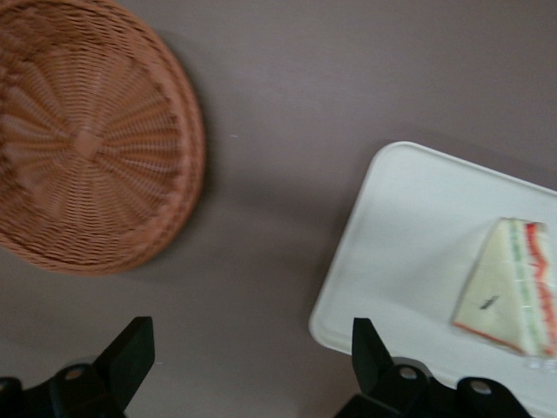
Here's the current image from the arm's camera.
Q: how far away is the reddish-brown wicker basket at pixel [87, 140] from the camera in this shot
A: About 15.2 in.
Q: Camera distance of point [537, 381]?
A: About 16.5 in.
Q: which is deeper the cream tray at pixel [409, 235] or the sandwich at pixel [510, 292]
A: The cream tray.
